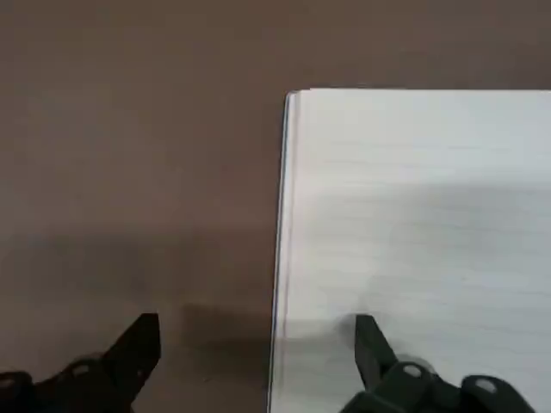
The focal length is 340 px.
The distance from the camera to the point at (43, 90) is 162 mm.
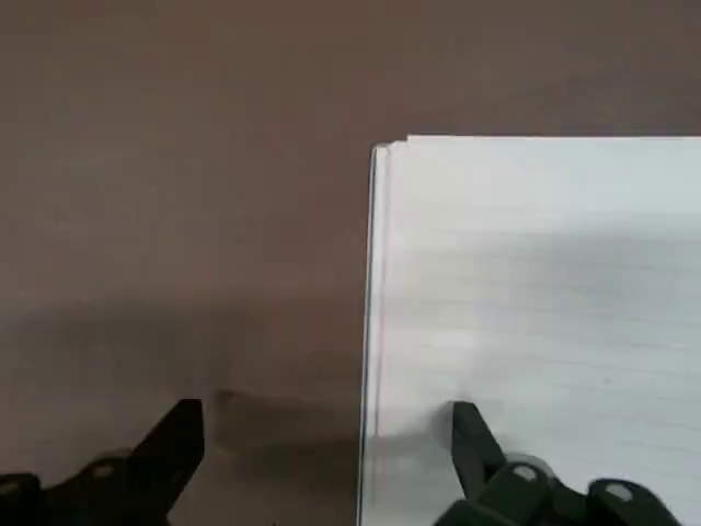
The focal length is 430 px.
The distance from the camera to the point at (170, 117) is 155 mm.
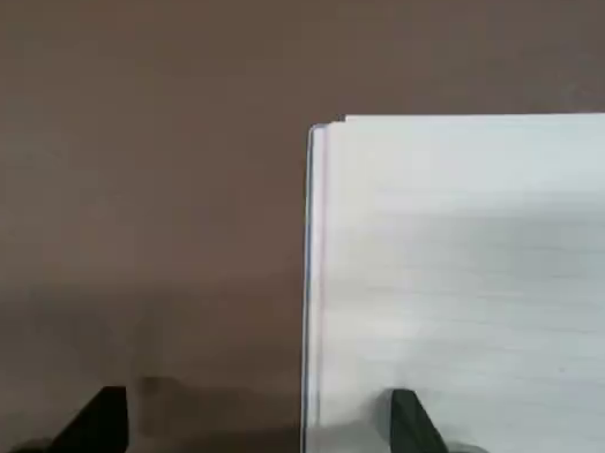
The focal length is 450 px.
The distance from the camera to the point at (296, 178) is 152 mm.
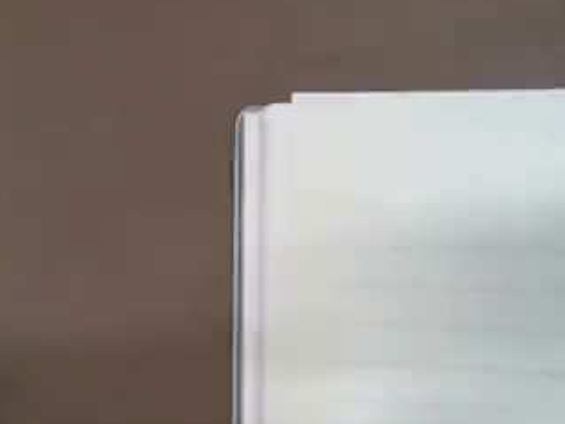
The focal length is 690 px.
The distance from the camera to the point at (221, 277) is 150 mm.
